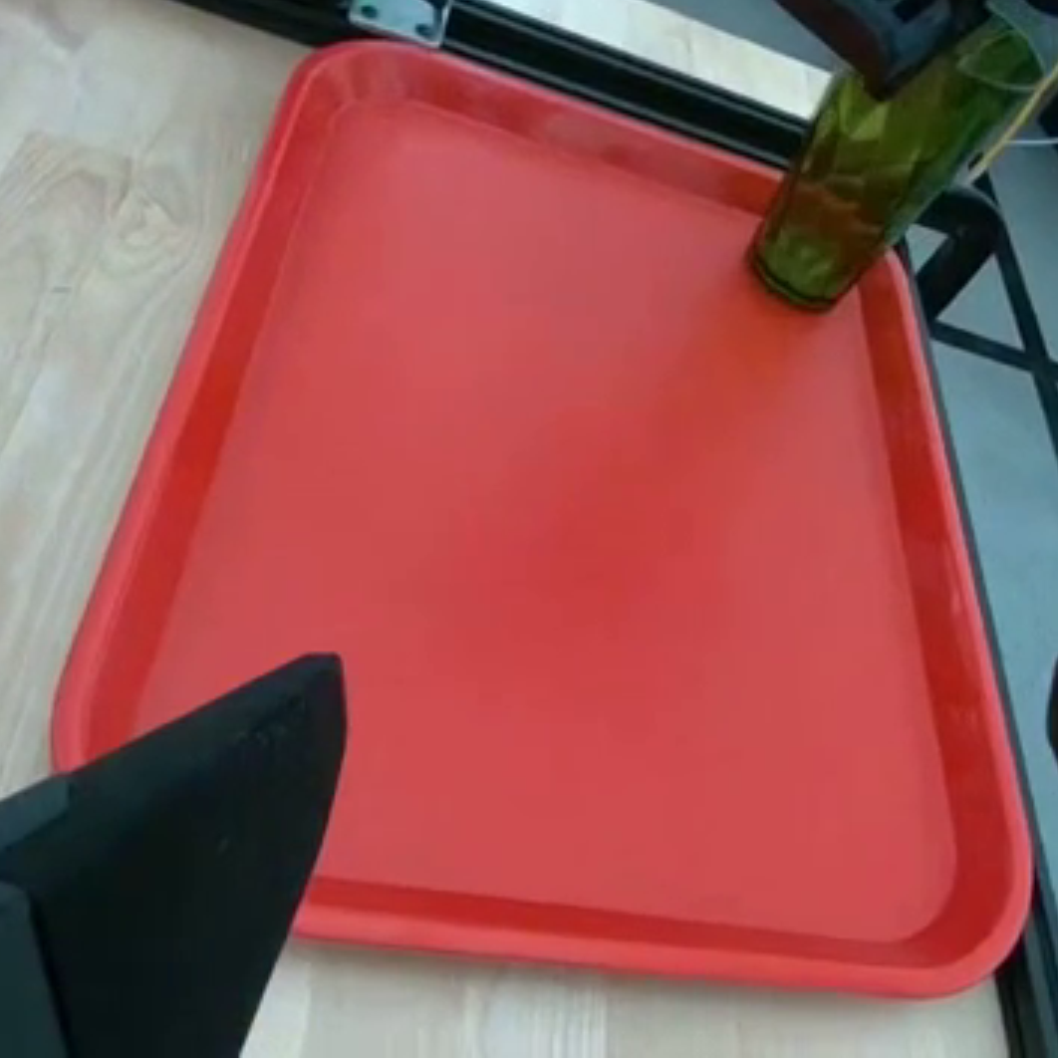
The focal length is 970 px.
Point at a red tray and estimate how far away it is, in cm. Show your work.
Location: (548, 476)
Opposite edges: (159, 417), (1003, 720)
Size in pixels = √((1003 − 159)² + (720 − 417)²) = 897 px
Physical size ≈ 34.8 cm
Depth = focal length × physical size ÷ size in pixels = 970 × 34.8 ÷ 897 = 37.6 cm
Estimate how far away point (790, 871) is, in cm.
35.2
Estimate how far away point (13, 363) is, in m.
0.36
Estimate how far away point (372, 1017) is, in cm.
28.2
